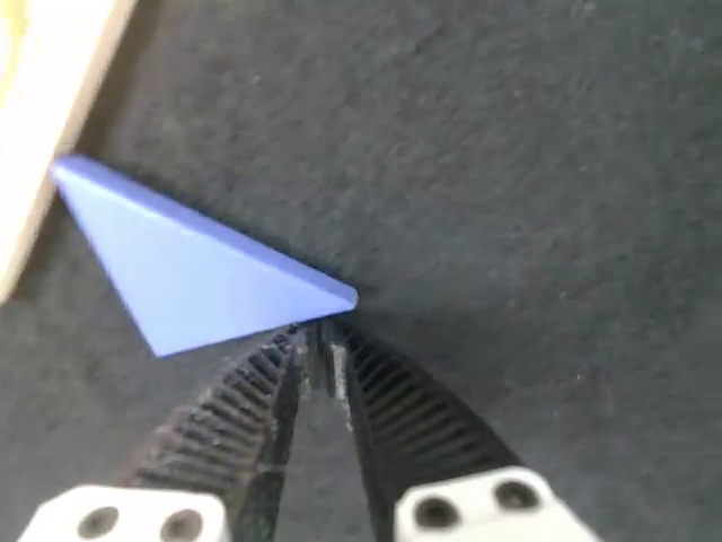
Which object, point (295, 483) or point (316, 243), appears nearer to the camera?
point (316, 243)

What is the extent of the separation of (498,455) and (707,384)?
8.0 centimetres

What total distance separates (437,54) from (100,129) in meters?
0.07

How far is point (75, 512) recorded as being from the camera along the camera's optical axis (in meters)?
0.07

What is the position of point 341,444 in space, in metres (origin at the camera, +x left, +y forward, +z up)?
(0.004, 0.141, -0.050)

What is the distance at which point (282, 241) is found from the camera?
114 mm

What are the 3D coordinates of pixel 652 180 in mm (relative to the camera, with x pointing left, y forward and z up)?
(-62, 108, 17)

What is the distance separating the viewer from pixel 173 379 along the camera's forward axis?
13.1cm

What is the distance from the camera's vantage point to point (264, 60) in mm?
98

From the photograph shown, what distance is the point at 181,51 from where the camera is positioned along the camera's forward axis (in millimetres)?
97

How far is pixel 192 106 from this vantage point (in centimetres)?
10.2

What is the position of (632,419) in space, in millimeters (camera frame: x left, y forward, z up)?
(-74, 136, -41)

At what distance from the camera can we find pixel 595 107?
3.99 inches

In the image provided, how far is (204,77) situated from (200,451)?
0.226 ft

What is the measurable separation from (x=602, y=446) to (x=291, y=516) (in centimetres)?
9.1

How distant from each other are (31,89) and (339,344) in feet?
0.26

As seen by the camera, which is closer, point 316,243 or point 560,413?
point 316,243

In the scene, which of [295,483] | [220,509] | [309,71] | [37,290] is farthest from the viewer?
[295,483]

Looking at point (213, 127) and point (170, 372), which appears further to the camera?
point (170, 372)

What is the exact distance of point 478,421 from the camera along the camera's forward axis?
9.4 centimetres

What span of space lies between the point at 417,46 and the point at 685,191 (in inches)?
2.55

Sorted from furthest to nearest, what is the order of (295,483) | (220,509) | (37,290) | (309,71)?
1. (295,483)
2. (37,290)
3. (309,71)
4. (220,509)

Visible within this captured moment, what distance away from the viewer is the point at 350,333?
11.8 centimetres
